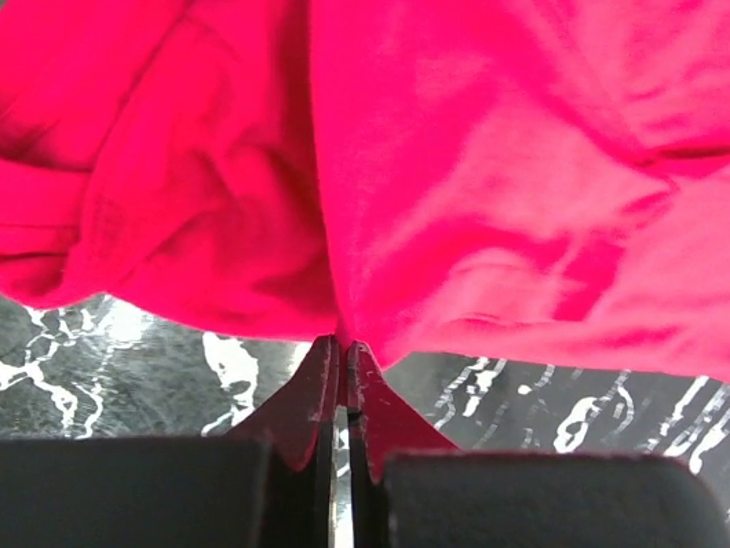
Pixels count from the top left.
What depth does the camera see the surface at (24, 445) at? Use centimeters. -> 3.3 centimeters
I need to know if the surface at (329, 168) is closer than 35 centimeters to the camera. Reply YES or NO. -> YES
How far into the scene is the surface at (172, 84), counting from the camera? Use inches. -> 5.6 inches
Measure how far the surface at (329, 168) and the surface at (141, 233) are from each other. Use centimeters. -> 6.1 centimeters
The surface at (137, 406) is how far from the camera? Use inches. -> 7.3 inches
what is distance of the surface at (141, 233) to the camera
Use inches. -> 5.8 inches
